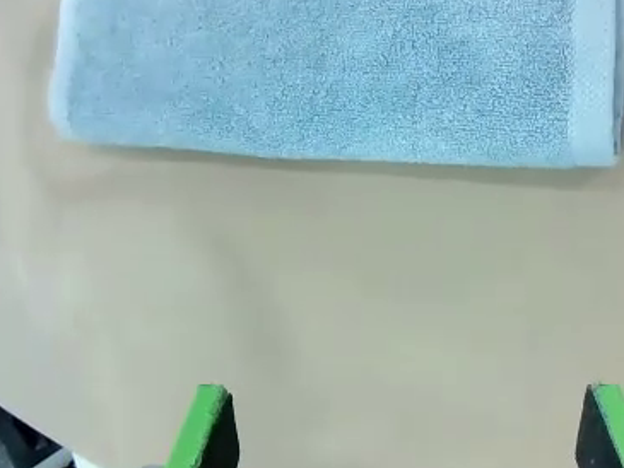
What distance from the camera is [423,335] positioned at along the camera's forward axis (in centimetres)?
32.5

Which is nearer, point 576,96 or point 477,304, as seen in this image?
point 576,96

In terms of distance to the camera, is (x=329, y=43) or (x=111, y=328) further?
(x=111, y=328)

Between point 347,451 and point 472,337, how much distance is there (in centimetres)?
12.6

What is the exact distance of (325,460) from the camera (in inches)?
15.38

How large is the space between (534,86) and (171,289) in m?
0.28

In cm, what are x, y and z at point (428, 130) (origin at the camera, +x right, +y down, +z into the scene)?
(5.5, -4.9, 28.9)

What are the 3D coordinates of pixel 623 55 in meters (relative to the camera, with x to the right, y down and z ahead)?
(0.130, -0.077, 0.233)

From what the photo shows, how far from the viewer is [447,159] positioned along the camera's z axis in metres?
0.29

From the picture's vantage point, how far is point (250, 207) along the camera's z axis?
0.36m

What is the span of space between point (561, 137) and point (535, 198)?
0.109ft

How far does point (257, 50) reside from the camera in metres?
0.33

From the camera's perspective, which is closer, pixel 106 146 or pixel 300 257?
pixel 300 257

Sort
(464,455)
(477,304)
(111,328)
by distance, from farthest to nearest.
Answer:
(111,328)
(464,455)
(477,304)

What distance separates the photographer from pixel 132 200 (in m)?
0.42

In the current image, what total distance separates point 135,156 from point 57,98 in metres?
0.08

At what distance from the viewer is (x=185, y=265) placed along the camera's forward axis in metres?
0.41

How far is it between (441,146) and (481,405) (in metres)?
0.14

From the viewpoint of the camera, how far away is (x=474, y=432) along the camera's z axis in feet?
1.06

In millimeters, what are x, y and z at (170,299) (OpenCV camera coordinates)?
(-100, 46, 426)

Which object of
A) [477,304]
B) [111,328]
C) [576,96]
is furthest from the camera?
[111,328]

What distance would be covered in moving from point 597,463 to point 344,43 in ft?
0.80

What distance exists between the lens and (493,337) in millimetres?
303
